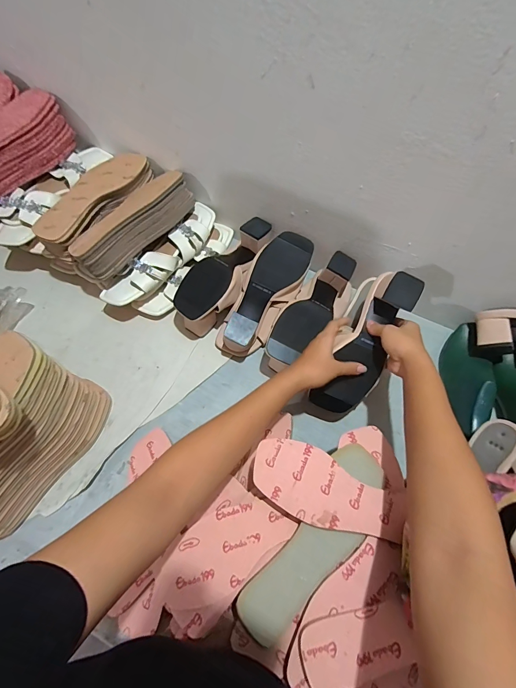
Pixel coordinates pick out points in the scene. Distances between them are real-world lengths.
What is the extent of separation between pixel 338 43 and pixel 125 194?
435 mm

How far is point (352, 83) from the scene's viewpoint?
39.0cm

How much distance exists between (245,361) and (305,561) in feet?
1.065

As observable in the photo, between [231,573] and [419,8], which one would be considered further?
[231,573]

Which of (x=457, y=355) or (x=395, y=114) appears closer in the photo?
(x=395, y=114)

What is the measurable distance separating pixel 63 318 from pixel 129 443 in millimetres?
296

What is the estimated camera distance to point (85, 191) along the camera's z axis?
0.609 meters

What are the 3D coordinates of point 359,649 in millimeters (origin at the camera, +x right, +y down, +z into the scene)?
(103, 310, 341)

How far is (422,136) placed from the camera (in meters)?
0.396

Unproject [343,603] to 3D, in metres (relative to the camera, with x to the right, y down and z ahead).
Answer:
(0.094, 0.285, 0.368)

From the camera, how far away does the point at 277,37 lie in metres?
0.389

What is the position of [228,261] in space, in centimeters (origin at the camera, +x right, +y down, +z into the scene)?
(-5.5, -15.1, 61.8)

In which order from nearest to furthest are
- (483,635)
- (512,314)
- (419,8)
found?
(483,635)
(419,8)
(512,314)

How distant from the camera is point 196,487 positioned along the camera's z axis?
0.361 metres

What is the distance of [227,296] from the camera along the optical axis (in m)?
0.575

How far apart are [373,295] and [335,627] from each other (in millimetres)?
419

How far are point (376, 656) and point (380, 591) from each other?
55 millimetres

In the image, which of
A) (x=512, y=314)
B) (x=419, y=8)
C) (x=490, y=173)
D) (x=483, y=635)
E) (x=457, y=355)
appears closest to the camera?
(x=483, y=635)

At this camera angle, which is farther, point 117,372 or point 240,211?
point 240,211

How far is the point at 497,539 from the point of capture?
0.886ft

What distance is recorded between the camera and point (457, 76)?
0.337 meters

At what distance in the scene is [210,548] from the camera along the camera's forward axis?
1.368 feet

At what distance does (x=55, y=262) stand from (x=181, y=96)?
396mm
